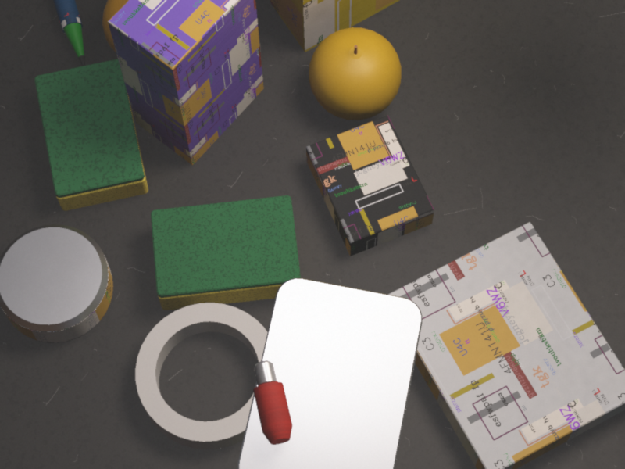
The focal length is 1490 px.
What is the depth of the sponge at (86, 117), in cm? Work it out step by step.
Real span ≈ 11.0 cm
Edge pixels: (76, 67), (104, 202)
Apparent span = √((104 - 76)² + (202 - 67)²) = 138 px
Distance from the camera = focal length · real span / apparent span = 1490 · 11.0 / 138 = 118.8 cm
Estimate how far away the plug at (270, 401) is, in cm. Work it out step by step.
Real span ≈ 4.6 cm
Edge pixels: (262, 361), (280, 443)
Apparent span = √((280 - 262)² + (443 - 361)²) = 84 px
Distance from the camera = focal length · real span / apparent span = 1490 · 4.6 / 84 = 81.6 cm
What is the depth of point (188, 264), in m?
1.107
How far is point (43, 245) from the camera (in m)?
1.115
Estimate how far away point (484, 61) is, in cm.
120.8
